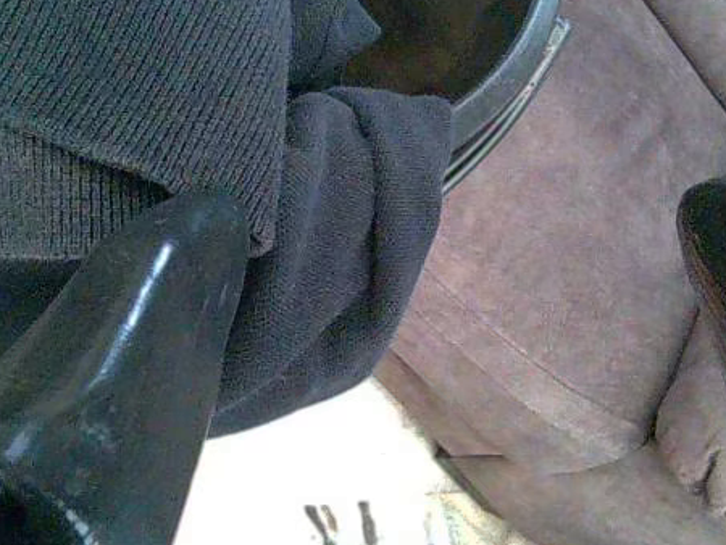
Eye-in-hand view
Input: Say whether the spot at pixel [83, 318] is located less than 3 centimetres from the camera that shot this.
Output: No
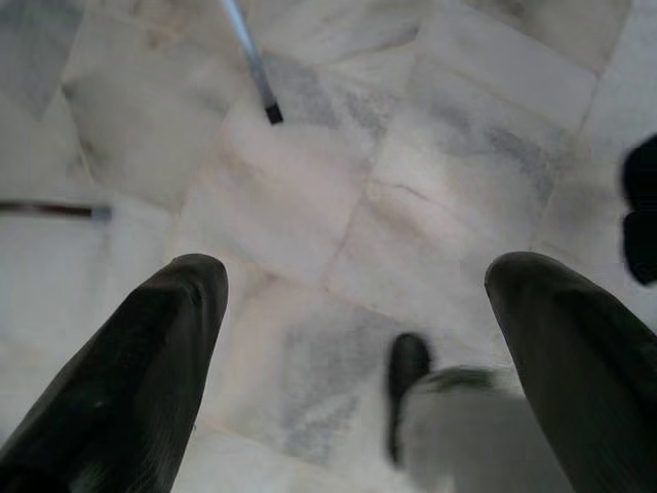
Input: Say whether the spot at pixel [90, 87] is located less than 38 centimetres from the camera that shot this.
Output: No
